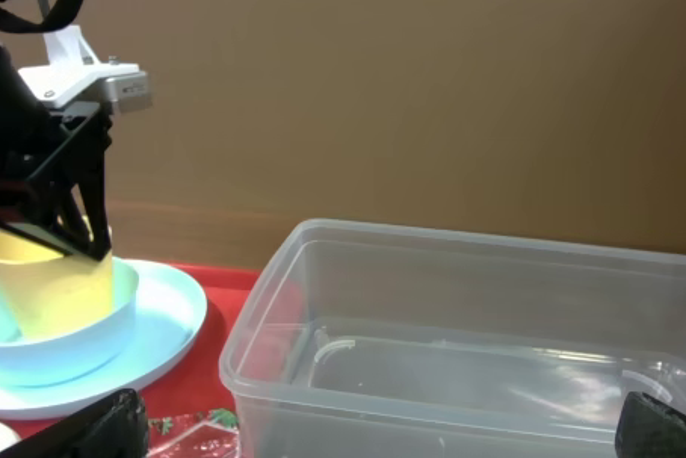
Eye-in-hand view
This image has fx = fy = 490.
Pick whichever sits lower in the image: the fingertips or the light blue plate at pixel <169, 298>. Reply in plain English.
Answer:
In the image, the fingertips appear lower than the light blue plate at pixel <169, 298>.
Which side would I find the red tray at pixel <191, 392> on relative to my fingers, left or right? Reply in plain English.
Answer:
From the hand's current position, the red tray at pixel <191, 392> is to the left.
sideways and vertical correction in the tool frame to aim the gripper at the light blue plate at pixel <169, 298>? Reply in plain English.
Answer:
The alignment correction needed for the light blue plate at pixel <169, 298> in the gripper's own frame is 0.185 meters to the left and 0.155 meters down.
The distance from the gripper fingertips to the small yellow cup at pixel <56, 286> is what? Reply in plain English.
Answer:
The separation between the fingertips and the small yellow cup at pixel <56, 286> measures 0.308 meters.
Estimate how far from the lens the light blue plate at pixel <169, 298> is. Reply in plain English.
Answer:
The light blue plate at pixel <169, 298> is at a depth of 0.422 meters.
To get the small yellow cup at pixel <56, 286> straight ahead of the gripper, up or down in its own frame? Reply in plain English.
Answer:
For pointing at the small yellow cup at pixel <56, 286>, the required vertical shift in the gripper frame is down.
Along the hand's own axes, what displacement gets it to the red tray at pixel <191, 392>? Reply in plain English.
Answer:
The fingertips will meet the red tray at pixel <191, 392> after a gripper-frame move of 0.133 meters to the left, 0.168 meters down and 0.189 meters forward.
